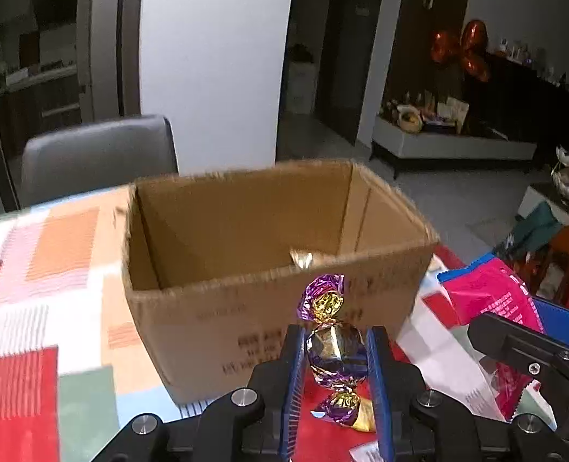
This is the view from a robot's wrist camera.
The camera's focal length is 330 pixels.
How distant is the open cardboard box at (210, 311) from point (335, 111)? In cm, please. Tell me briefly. 323.3 centimeters or so.
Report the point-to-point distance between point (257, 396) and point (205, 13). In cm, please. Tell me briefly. 133.5 centimeters
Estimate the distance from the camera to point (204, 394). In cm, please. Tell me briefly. About 26.0 centimeters.
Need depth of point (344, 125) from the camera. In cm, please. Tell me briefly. 301.7 centimeters from the camera.
